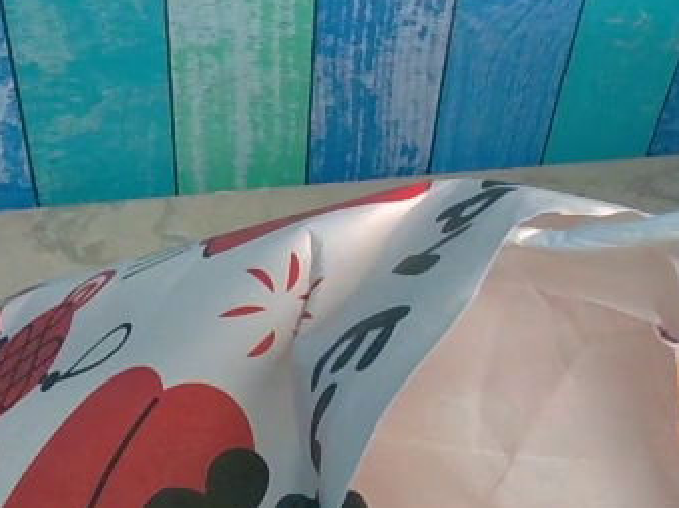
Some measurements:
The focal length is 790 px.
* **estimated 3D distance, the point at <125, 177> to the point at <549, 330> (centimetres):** 42.8
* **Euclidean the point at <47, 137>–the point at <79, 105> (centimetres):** 3.1
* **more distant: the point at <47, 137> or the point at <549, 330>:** point at <47, 137>
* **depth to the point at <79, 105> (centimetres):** 50.0
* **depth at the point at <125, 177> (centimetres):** 54.0
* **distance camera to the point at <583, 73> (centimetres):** 58.5
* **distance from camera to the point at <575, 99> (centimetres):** 59.7
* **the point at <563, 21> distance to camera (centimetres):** 55.4
